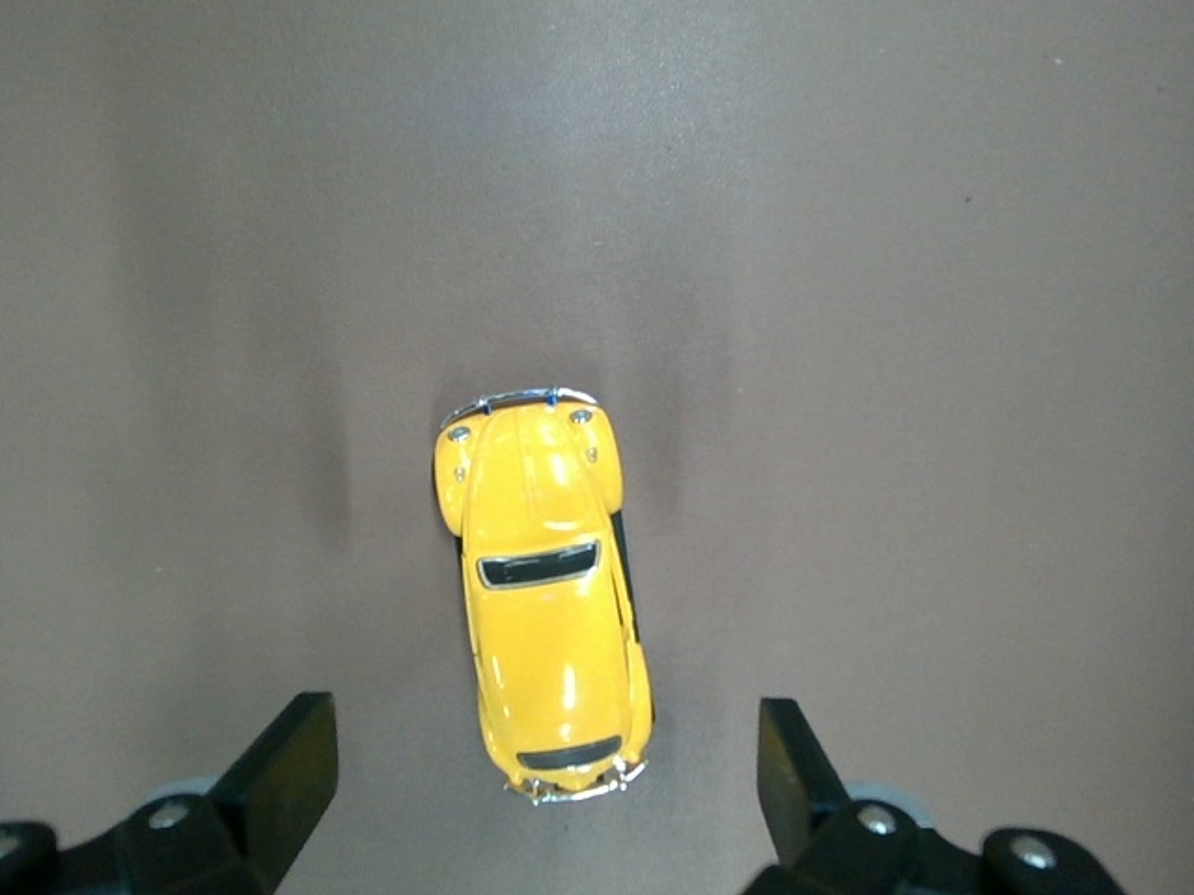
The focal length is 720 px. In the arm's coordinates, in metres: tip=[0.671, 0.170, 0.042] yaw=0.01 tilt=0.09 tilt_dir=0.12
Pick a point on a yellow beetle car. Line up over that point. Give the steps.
Yellow beetle car: pixel (528, 467)
Spot straight below the gripper: (552, 695)
Gap right in the picture ≈ -0.004 m
Gap up in the picture ≈ 0.054 m
Picture right, in the arm's axes = (cos(yaw), sin(yaw)) = (cos(0.01), sin(0.01)) = (1.000, 0.010)
Picture up, in the arm's axes = (-sin(yaw), cos(yaw)) = (-0.010, 1.000)
Move = gap right · picture right + gap up · picture up = -0.004 · (1.000, 0.010) + 0.054 · (-0.010, 1.000) = (-0.005, 0.054) m
Goal = tip + move = (0.671, 0.170) + (-0.005, 0.054) = (0.666, 0.224) m
Length of the move = √((-0.005)² + 0.054²) = 0.054 m
Lined up already (within 0.02 m)? 0.054 ≥ 0.02, so no
